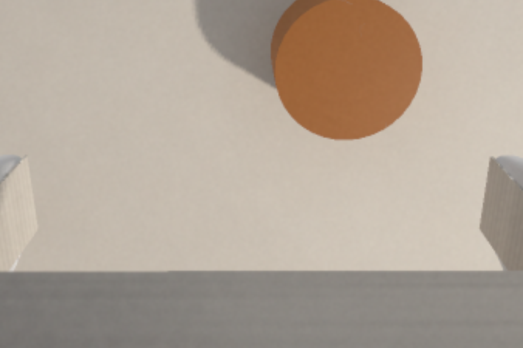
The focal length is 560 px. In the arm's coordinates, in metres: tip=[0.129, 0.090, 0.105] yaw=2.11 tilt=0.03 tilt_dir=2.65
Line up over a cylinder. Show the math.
Cylinder: pixel (344, 62)
Going straight down, the gripper lands at: (252, 62)
Error right in the picture ≈ 0.031 m
Error up in the picture ≈ 0.008 m
Picture right, in the arm's axes = (cos(yaw), sin(yaw)) = (cos(2.11), sin(2.11)) = (-0.513, 0.858)
Picture up, in the arm's axes = (-sin(yaw), cos(yaw)) = (-0.858, -0.513)
Move = error right * picture right + error up * picture up = 0.031 * (-0.513, 0.858) + 0.008 * (-0.858, -0.513) = (-0.023, 0.022) m
New position = tip + move = (0.129, 0.090) + (-0.023, 0.022) = (0.106, 0.112) m
Distance to move = sqrt((-0.023)^2 + 0.022^2) = 0.032 m
Lined up before moving (within 0.02 m)? 0.032 >= 0.02, so no
